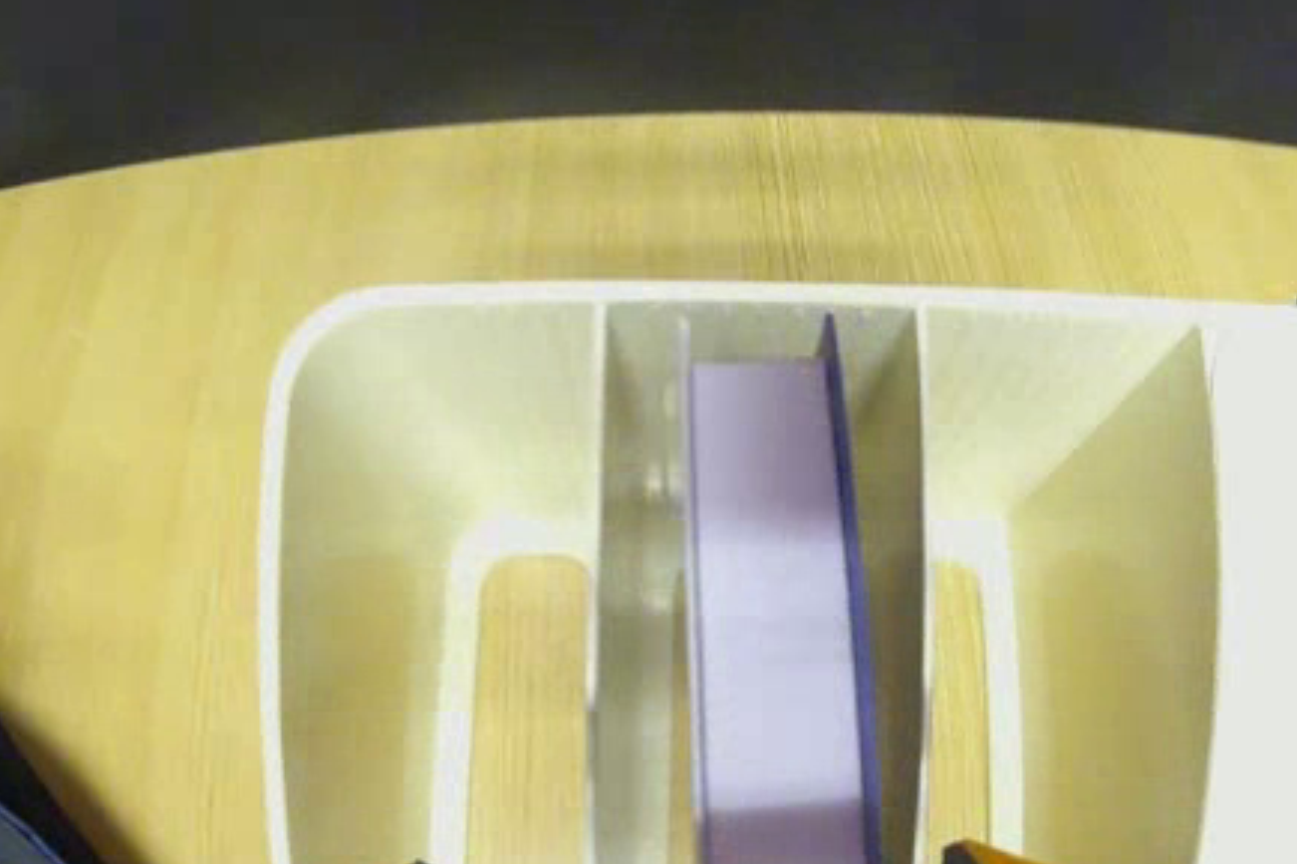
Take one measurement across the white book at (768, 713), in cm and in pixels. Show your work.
True size ≈ 2.8 cm
Edge pixels: (696, 718), (869, 708)
Size in pixels = √((869 - 696)² + (718 - 708)²) = 173 px
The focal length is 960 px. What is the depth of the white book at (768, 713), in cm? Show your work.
Distance = focal length × true size / size in pixels = 960 × 2.8 / 173 = 15.5 cm
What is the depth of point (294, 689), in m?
0.25
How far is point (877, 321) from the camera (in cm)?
24.6
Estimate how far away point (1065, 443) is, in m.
0.31
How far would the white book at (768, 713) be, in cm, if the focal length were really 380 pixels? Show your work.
Distance = focal length × true size / size in pixels = 380 × 2.8 / 173 = 6.2 cm
